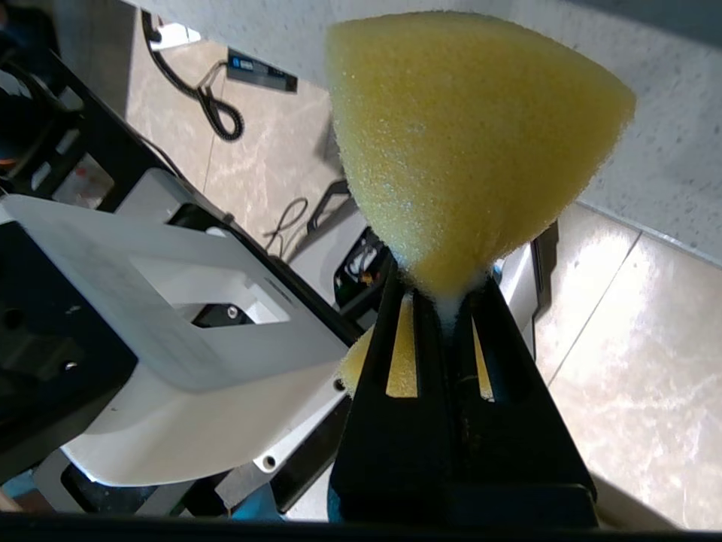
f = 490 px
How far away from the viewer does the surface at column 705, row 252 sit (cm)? 27.3 centimetres or so.
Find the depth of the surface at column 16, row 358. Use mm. The depth is 218 millimetres.
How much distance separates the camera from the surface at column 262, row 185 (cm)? About 161.1 centimetres.
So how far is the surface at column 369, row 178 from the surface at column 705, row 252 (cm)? It comes to 26.5 centimetres.
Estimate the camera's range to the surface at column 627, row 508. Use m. 1.243 metres or so.
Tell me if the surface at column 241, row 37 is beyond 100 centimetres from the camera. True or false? false
